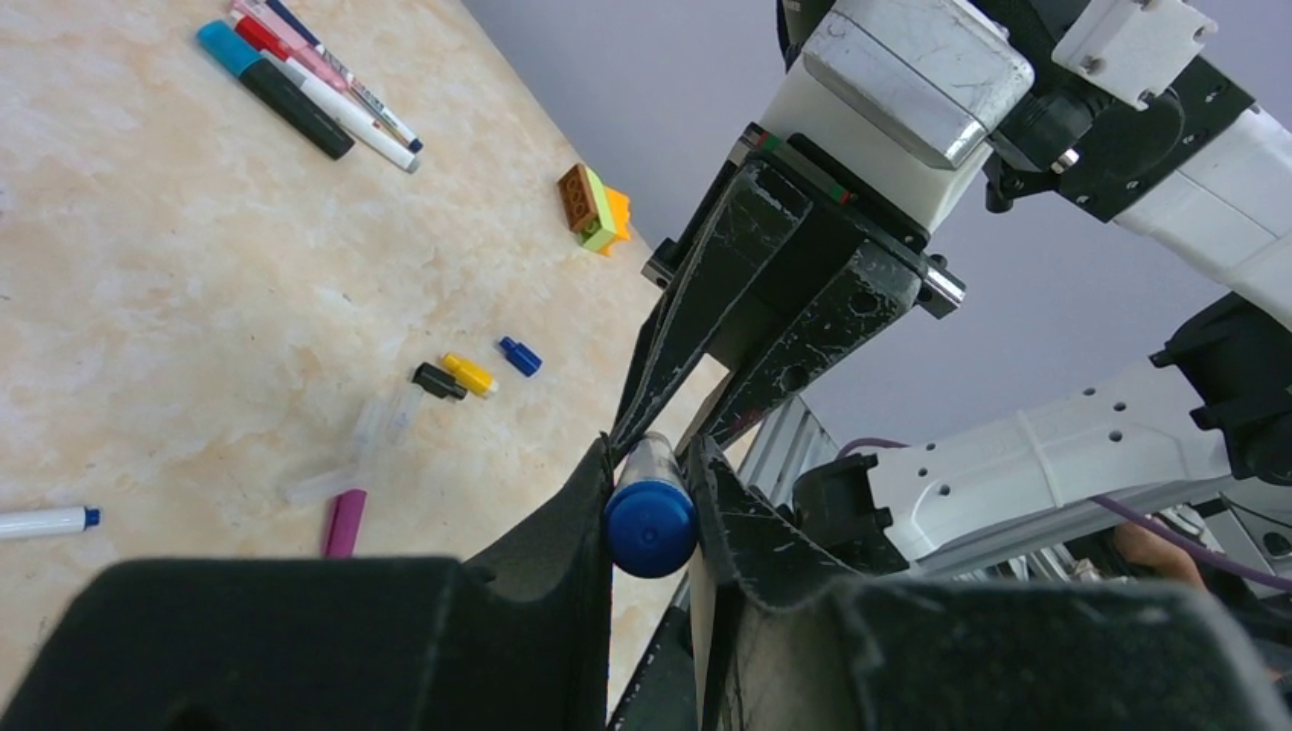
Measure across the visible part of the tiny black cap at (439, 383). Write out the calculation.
Real span: about 3.4 cm
Edges: (416, 370), (463, 397)
Span in the image = sqrt((463 - 416)^2 + (397 - 370)^2) = 54 px
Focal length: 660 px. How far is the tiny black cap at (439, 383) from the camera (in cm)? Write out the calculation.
Depth = focal length * real span / span in the image = 660 * 3.4 / 54 = 41.6 cm
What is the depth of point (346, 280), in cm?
41.6
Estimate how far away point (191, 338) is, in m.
0.33
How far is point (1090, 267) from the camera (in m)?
0.64
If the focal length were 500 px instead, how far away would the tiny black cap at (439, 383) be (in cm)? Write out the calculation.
Depth = focal length * real span / span in the image = 500 * 3.4 / 54 = 31.5 cm
